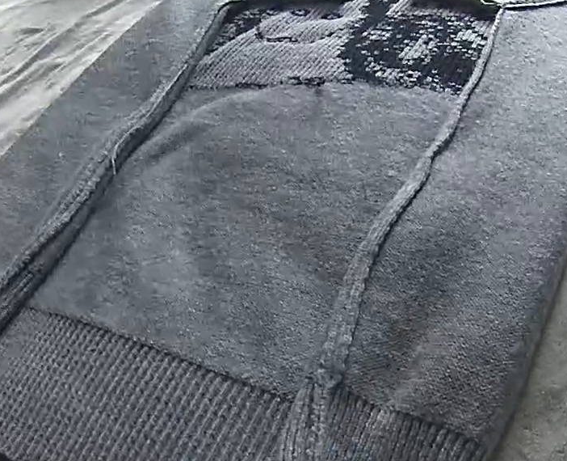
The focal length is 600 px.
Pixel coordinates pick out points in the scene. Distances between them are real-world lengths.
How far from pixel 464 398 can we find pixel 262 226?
0.373 ft

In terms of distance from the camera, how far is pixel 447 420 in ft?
0.53

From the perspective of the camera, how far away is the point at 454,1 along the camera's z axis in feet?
1.20

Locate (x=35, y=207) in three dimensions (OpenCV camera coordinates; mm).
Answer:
(-127, -16, 291)

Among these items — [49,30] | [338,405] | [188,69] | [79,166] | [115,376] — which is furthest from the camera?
[49,30]

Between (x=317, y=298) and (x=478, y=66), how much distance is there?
0.16m

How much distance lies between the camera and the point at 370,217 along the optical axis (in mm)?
235

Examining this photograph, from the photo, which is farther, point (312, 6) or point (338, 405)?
point (312, 6)

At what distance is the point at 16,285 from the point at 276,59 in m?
0.19

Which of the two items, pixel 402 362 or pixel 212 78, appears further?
pixel 212 78

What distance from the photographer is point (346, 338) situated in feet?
0.63

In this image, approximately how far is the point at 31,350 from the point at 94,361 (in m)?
0.03

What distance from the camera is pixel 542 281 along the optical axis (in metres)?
0.19

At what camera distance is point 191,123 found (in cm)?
31.1

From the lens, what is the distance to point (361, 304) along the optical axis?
0.20 meters

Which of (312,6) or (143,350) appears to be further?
(312,6)

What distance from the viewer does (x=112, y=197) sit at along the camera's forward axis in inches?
11.13

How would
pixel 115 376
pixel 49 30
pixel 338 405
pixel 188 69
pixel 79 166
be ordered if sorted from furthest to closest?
pixel 49 30, pixel 188 69, pixel 79 166, pixel 115 376, pixel 338 405

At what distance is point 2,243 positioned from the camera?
273 mm

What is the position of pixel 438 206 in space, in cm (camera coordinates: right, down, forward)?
(5.8, -1.0, 22.1)

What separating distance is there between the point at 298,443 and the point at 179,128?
0.625ft

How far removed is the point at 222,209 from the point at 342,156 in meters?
0.06

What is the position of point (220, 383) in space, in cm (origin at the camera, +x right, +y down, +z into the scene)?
(-2.1, 5.1, 19.5)
